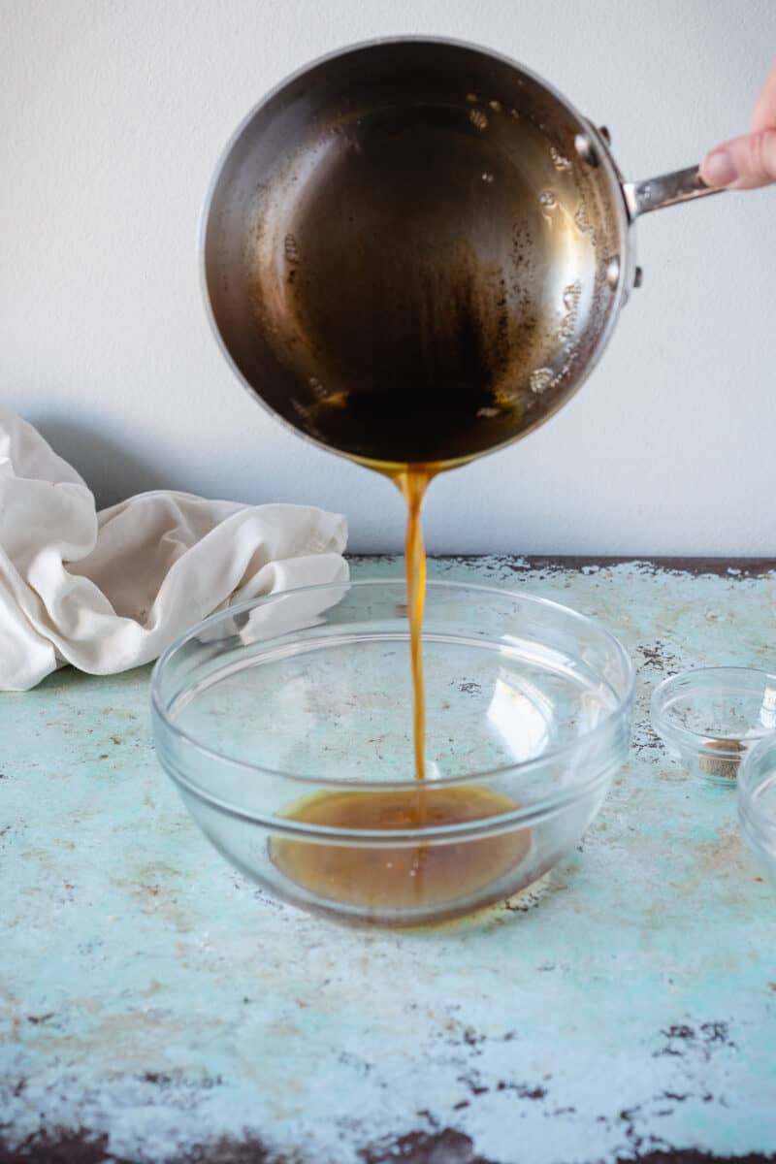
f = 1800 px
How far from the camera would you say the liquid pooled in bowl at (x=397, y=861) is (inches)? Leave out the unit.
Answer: 27.8
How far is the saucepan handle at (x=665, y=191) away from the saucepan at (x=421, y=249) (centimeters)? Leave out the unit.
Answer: 10.2
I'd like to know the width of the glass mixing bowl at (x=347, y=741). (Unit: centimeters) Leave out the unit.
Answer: 21.8
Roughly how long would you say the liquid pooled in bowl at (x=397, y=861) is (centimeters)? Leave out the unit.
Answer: 10.3
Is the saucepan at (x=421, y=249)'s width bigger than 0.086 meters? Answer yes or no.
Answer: Yes
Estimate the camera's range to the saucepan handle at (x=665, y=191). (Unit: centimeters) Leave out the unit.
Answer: 70.0
